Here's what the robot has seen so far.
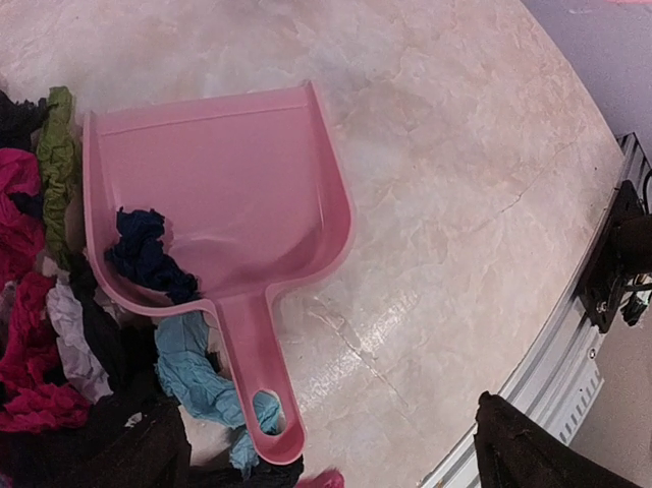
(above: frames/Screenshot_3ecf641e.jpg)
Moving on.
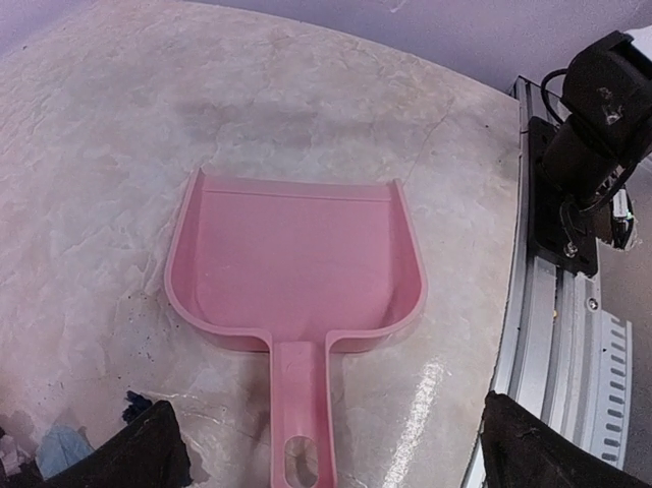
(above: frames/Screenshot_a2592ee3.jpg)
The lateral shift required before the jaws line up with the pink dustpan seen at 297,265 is 1.9 centimetres to the left.
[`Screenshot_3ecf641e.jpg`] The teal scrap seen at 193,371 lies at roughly 16.6 centimetres from the camera.
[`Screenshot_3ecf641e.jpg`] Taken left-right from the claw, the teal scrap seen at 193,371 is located 6.8 centimetres to the left.
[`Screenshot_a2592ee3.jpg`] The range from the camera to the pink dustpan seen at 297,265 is 21.6 centimetres.
